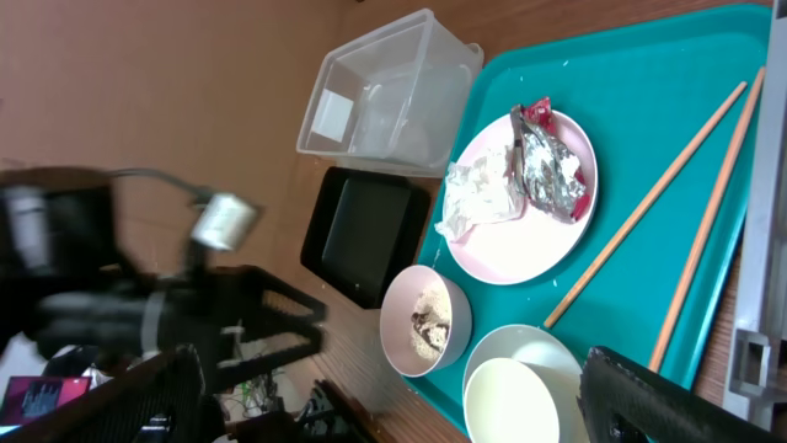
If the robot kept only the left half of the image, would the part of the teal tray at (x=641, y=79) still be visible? No.
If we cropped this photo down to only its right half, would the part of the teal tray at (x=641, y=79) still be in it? Yes.
